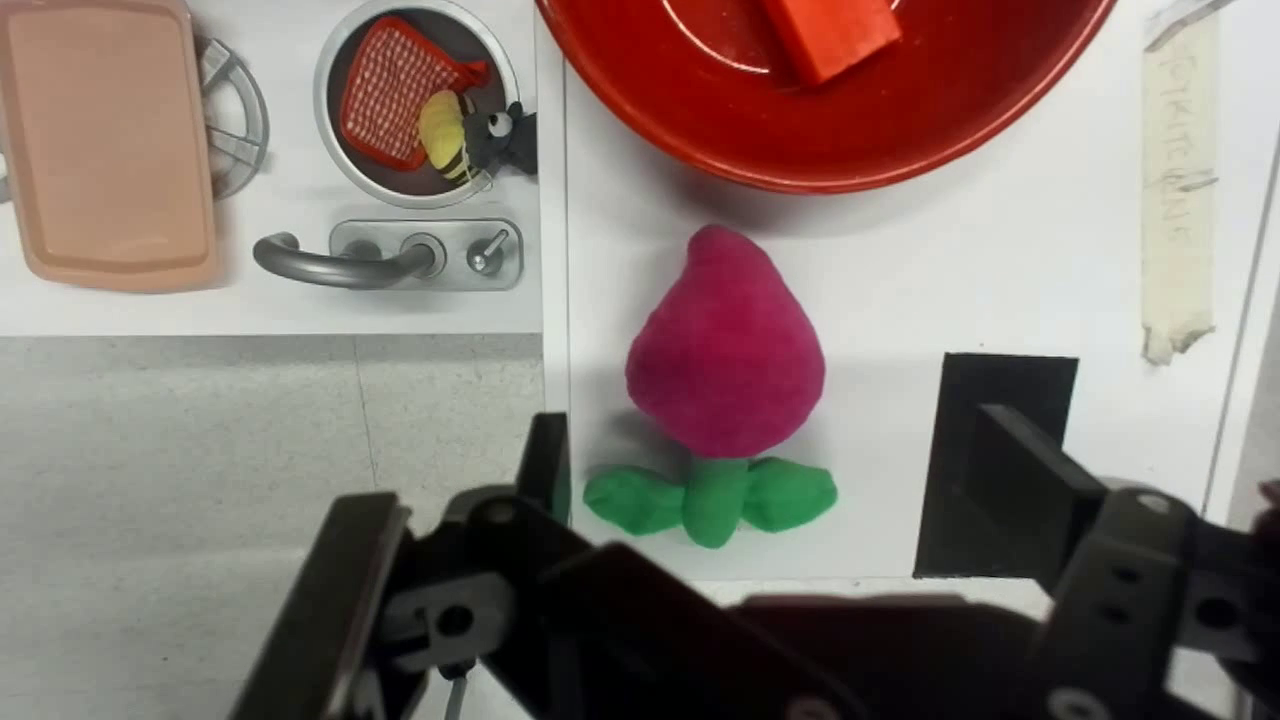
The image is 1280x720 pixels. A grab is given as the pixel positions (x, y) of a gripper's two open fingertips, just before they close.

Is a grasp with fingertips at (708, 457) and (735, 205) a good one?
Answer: No

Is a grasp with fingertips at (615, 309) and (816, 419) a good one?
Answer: Yes

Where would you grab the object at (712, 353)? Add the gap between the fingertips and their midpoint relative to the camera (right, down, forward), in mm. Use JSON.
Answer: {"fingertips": [[616, 423], [819, 284]], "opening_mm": 83, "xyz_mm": [26, -2, 247]}

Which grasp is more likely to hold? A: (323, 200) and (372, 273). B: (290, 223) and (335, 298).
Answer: B

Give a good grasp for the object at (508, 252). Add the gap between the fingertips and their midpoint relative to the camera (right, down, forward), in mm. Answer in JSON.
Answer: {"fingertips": [[375, 222], [389, 320]], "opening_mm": 66, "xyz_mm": [-172, -59, 493]}

